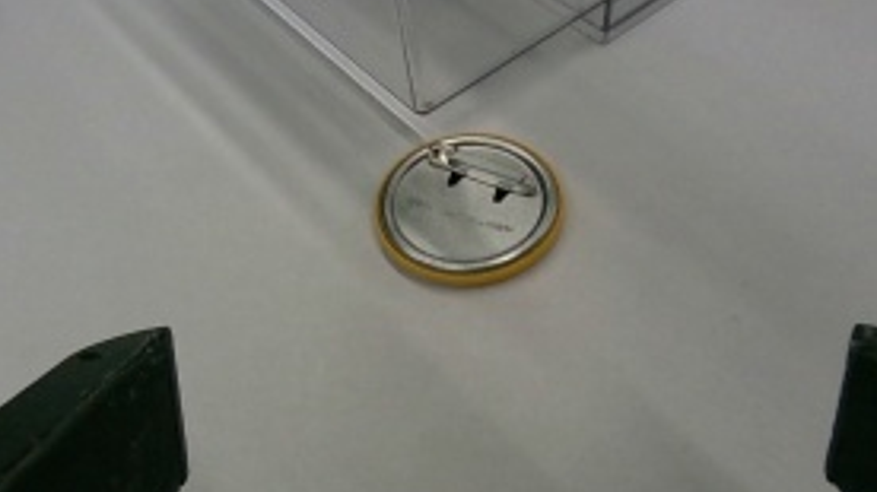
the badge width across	4.3 centimeters
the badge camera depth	16.3 centimeters
